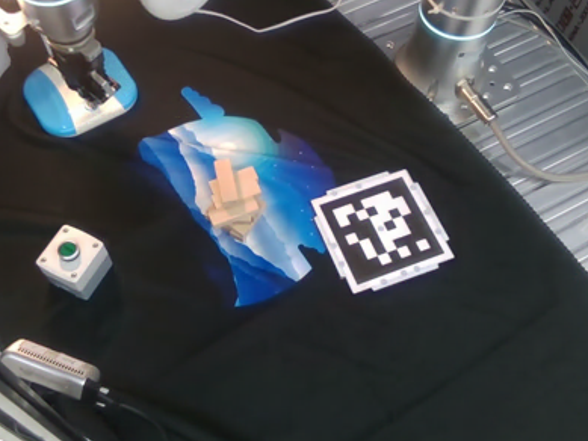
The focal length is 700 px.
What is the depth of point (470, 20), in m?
1.05
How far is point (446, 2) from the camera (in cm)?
103.9
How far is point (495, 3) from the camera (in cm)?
103.5
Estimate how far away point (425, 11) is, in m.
1.09
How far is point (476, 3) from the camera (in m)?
1.02
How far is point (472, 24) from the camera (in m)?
1.06
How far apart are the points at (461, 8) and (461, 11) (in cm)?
0.6
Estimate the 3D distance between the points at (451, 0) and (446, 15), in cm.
3.1
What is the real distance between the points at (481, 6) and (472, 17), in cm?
2.3
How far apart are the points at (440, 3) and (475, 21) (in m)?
0.06
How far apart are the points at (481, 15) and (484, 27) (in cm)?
3.6
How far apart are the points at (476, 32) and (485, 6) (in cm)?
5.7
